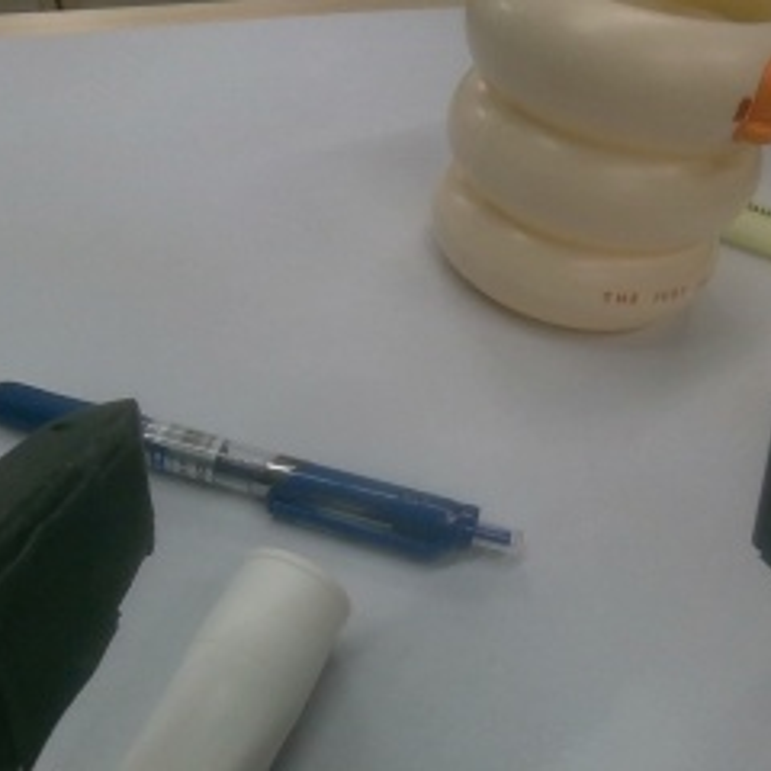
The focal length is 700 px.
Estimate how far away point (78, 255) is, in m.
0.235
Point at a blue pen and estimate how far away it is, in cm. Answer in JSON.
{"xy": [387, 515], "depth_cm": 16.5}
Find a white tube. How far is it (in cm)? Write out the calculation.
Pixel: (242, 685)
Endpoints: (190, 650), (296, 711)
Size in pixels = sqrt((296 - 190)^2 + (711 - 650)^2) = 122 px
Real size ≈ 2.2 cm
Distance from the camera = focal length * real size / size in pixels = 700 * 2.2 / 122 = 12.6 cm
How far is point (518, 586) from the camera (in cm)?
16.6
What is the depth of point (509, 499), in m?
0.184
